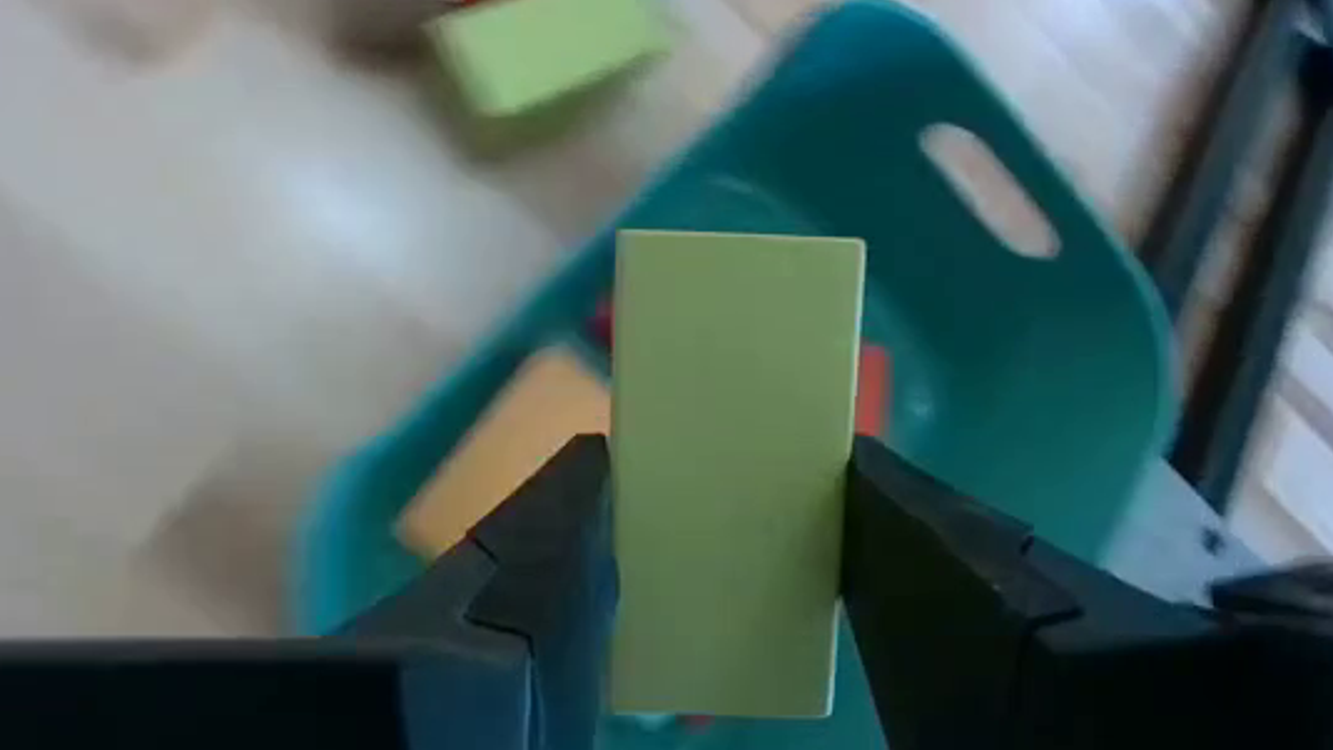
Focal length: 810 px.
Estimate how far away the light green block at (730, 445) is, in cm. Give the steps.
True span ≈ 5.8 cm
Edge pixels: (718, 717), (741, 232)
Apparent span = sqrt((741 - 718)^2 + (717 - 232)^2) = 486 px
Depth = focal length * true span / apparent span = 810 * 5.8 / 486 = 9.7 cm
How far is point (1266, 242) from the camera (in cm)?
35.6
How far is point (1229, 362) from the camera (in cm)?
33.5
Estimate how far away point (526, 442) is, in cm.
21.0
